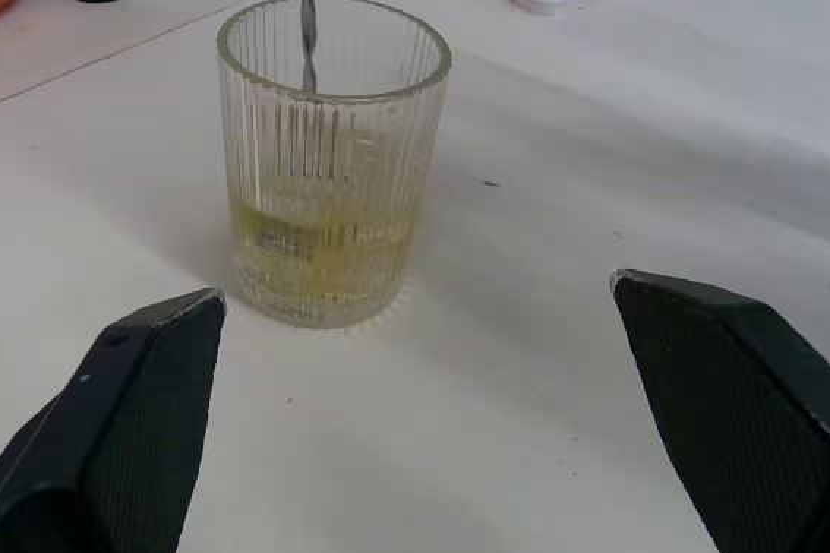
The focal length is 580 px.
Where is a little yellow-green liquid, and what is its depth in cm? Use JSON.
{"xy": [322, 227], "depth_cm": 17.9}
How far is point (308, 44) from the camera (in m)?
0.191
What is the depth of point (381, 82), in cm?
19.9
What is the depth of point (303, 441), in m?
0.177
